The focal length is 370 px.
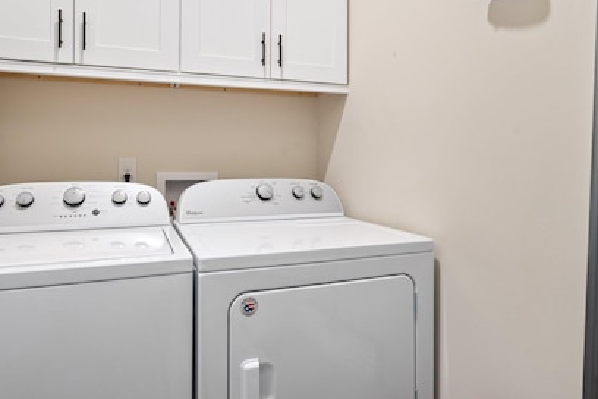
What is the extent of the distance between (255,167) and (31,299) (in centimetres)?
125

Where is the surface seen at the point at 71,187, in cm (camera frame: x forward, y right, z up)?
(132, -88, 5)

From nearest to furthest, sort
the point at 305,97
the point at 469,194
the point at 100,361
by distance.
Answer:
the point at 100,361 → the point at 469,194 → the point at 305,97

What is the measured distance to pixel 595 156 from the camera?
77 centimetres

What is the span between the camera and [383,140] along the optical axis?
4.92 ft

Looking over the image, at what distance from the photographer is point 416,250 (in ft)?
4.00

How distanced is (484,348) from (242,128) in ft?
4.40

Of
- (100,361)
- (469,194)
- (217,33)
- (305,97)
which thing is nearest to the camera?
(100,361)

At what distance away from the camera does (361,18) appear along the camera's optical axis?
1.59 metres

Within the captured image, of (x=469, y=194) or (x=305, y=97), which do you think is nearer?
(x=469, y=194)

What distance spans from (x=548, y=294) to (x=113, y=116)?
1.70 meters

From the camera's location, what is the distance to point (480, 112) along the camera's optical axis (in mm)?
1101

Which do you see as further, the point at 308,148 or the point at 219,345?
the point at 308,148

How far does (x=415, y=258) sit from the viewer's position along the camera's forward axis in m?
1.22

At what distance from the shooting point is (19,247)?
3.28 ft

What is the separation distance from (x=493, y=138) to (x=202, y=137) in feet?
4.09

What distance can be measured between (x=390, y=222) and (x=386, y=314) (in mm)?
416

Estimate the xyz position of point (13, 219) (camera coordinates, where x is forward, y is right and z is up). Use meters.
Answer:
(1.20, -1.00, -0.07)

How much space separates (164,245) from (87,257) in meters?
0.23

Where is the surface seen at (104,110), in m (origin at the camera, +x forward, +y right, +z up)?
(1.58, -0.90, 0.41)

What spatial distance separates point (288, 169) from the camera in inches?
79.1

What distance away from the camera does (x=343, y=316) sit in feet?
3.60
